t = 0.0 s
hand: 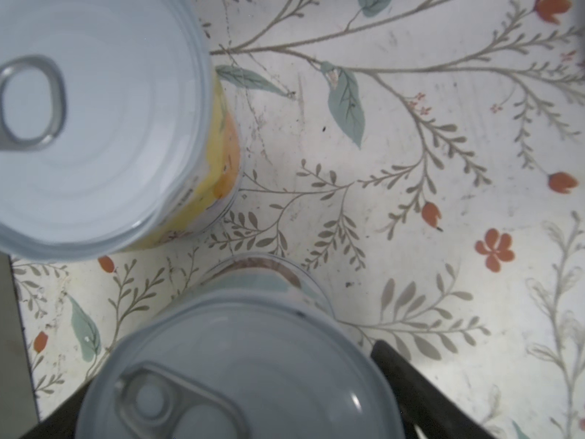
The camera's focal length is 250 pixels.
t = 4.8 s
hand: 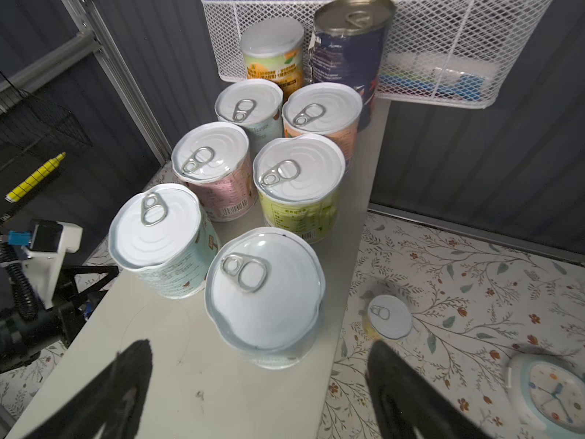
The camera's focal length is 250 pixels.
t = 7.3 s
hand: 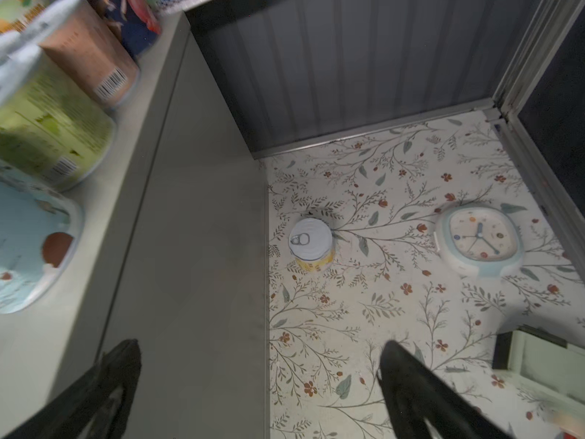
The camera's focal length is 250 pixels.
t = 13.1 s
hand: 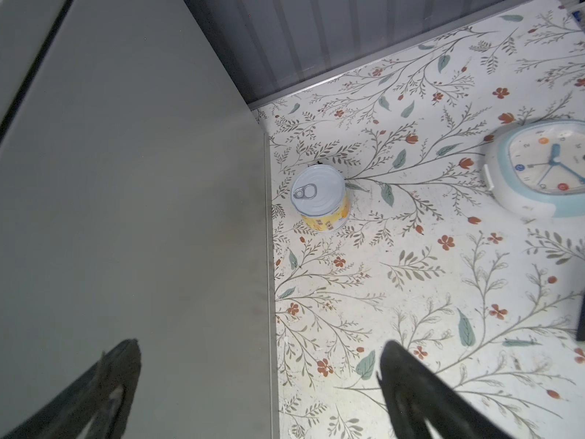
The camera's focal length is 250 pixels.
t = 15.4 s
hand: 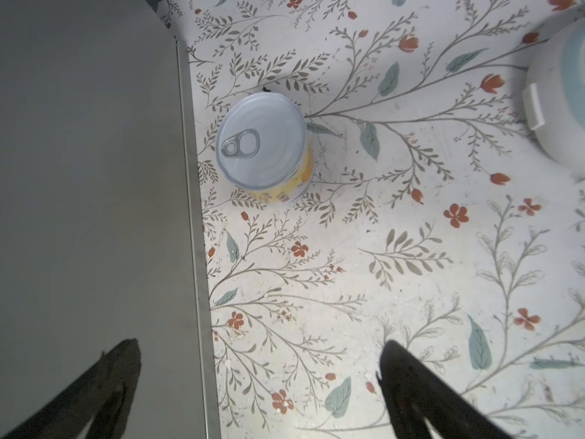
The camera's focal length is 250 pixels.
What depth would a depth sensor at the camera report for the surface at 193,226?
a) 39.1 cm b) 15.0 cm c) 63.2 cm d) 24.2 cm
d)
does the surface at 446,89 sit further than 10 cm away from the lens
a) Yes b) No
a)
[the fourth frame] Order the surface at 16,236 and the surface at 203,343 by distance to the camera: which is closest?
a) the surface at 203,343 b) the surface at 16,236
b)
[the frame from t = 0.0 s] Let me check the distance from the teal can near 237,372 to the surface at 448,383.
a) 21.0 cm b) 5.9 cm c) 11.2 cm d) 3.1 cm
c)
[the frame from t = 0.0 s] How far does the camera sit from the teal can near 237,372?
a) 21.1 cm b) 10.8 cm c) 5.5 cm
c)
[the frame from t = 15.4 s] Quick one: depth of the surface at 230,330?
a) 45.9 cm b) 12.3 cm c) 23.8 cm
c)
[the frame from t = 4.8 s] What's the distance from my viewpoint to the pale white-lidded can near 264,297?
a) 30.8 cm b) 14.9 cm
b)
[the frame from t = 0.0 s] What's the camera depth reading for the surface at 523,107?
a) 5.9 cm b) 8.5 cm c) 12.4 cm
c)
